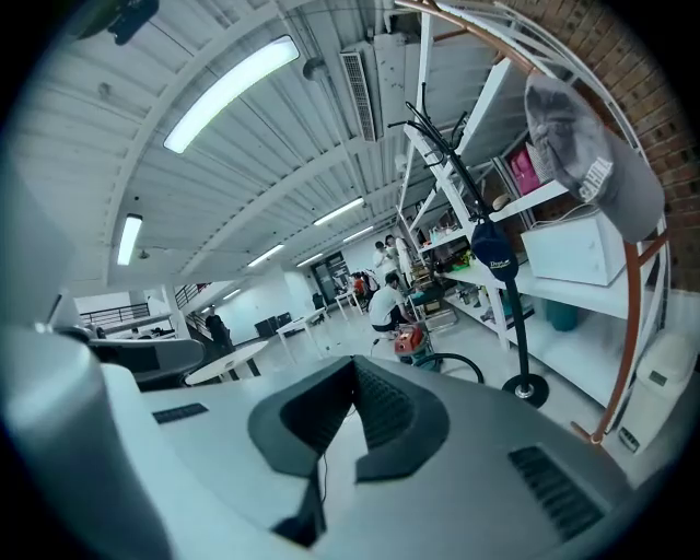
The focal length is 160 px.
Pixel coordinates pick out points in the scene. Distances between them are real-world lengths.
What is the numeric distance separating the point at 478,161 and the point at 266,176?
2.660m

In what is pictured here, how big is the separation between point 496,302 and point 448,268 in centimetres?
104.6

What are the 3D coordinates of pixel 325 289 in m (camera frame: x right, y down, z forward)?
(-0.874, 0.407, 5.251)

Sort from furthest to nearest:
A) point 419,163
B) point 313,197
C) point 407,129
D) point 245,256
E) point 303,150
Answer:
1. point 245,256
2. point 313,197
3. point 303,150
4. point 419,163
5. point 407,129

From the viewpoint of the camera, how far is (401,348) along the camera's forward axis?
1.226m

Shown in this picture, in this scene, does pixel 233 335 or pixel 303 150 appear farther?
pixel 233 335

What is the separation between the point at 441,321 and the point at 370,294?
2852 millimetres

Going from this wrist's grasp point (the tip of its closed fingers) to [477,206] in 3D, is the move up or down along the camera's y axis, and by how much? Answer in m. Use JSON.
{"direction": "up", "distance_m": 0.365}

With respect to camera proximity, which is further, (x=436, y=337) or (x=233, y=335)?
(x=233, y=335)

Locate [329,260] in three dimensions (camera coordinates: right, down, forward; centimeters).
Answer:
(-72.8, -50.7, 522.2)

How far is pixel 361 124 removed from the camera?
1605mm

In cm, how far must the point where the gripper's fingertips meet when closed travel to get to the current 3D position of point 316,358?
310.5

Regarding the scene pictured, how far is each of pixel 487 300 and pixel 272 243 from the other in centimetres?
500.2

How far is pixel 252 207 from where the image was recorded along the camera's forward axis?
2.466m

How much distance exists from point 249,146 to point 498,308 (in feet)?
9.922

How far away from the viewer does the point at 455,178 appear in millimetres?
1117

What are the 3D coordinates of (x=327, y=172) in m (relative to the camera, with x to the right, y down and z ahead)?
(-0.451, -1.888, 2.675)

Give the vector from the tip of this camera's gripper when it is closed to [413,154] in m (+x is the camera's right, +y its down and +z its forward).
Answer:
(0.589, -1.211, 1.197)

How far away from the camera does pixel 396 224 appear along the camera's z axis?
17.150ft

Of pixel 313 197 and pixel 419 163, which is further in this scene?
pixel 313 197

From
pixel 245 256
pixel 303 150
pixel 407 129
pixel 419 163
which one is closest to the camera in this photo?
pixel 407 129

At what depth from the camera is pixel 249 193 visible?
227.0 cm

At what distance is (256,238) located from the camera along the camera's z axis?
12.390 ft

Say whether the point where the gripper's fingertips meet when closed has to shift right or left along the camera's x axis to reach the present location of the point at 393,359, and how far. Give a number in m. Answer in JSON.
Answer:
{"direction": "right", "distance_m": 0.481}

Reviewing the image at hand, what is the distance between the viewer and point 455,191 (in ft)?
3.295

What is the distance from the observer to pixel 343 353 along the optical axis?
2524mm

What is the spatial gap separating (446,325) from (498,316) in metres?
0.955
